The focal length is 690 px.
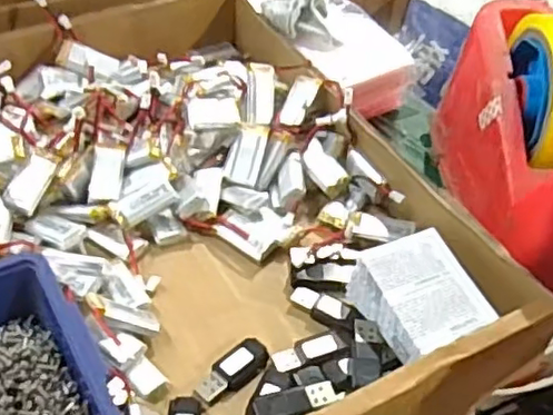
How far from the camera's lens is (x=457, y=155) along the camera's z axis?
473mm

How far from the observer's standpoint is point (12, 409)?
12.33 inches

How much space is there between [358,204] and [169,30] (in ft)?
0.732

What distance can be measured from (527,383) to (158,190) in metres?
0.534

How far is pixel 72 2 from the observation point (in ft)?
1.698

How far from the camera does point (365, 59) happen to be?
52.3cm

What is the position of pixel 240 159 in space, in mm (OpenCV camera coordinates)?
(-24, -32, 465)

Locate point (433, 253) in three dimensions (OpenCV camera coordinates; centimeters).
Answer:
(8.9, 2.6, 39.1)

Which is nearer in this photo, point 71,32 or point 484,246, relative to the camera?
point 484,246

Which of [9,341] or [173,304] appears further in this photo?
[173,304]

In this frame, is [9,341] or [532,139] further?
[532,139]

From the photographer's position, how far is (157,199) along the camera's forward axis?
1.407 ft

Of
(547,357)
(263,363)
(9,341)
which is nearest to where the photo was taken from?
(9,341)

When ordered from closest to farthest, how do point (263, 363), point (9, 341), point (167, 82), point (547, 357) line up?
point (9, 341) → point (263, 363) → point (167, 82) → point (547, 357)

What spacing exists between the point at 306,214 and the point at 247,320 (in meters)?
0.093

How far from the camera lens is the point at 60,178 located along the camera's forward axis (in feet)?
1.385

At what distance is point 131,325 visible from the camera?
37.3 centimetres

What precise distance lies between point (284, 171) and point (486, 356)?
0.596 ft

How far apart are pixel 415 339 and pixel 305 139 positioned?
17.0 cm

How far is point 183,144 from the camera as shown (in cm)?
47.5

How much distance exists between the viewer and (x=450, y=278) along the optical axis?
1.256 feet

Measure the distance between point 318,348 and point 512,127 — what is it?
0.579 feet

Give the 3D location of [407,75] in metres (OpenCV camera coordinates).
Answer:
(0.101, -0.101, 0.537)
